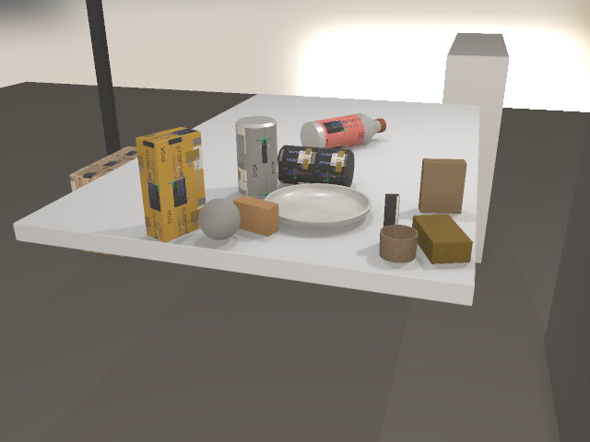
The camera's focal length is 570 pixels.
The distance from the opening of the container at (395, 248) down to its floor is 3.0 centimeters.
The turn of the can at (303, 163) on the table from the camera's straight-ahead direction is 74°.
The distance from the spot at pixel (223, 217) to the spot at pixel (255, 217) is 5.7 centimeters.
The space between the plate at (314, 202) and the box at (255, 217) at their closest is 0.4 centimeters.
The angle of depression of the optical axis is 23°.
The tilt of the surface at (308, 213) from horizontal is 0°.
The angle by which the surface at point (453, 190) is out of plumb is 0°.
